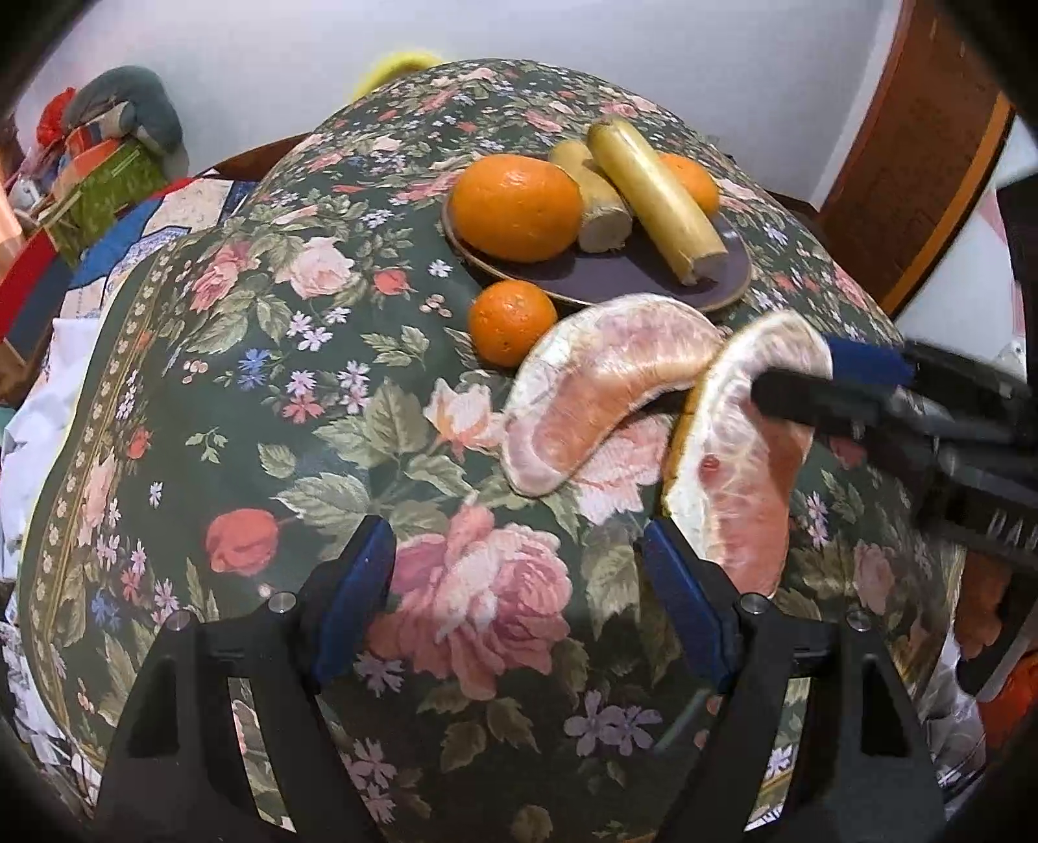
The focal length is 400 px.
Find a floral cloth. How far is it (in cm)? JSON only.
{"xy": [286, 379], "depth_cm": 14.5}
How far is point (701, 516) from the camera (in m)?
0.12
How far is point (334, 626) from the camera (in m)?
0.07
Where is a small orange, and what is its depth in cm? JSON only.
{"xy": [510, 314], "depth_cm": 15.1}
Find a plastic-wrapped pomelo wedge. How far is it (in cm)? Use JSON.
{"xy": [621, 352], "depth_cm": 14.4}
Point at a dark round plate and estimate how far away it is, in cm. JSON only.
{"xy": [582, 279], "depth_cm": 20.1}
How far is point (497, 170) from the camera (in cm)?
16.0
